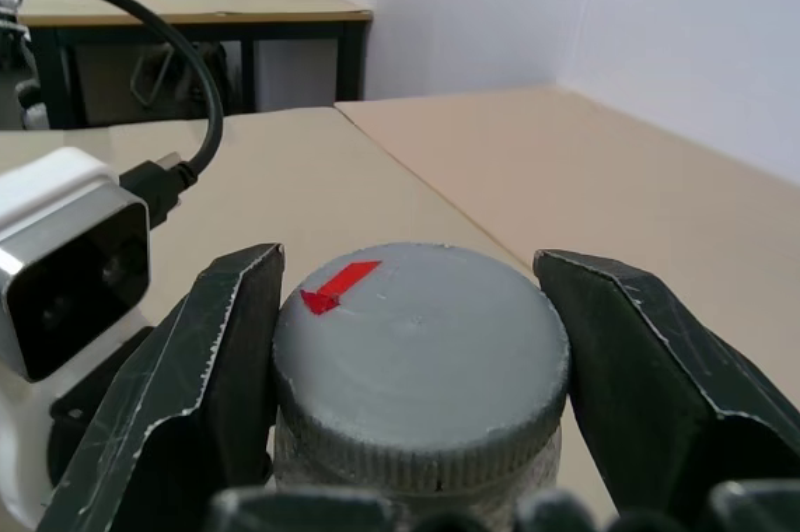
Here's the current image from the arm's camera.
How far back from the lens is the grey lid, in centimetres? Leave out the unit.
7.6
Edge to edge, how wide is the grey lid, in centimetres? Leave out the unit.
4.2
